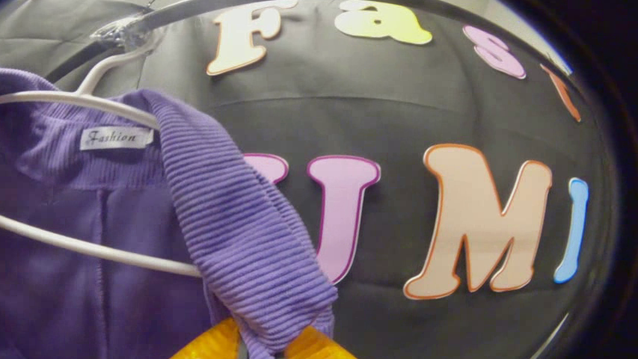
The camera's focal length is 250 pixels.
What is the depth value of the surface at (109, 54)? 42.2 centimetres
Less than 30 centimetres from the camera: is that where the surface at (414, 162) is? Yes or no? no
Would the surface at (402, 97) be farther from the viewpoint than the surface at (229, 86)? Yes or no? no
I need the actual distance from the surface at (317, 144) to the surface at (306, 95), not the on-screen one. 12.4 centimetres
need distance the surface at (402, 97) to the surface at (414, 162) 14.6 centimetres
how far the surface at (229, 86) from the surface at (109, 54) 45.3 centimetres
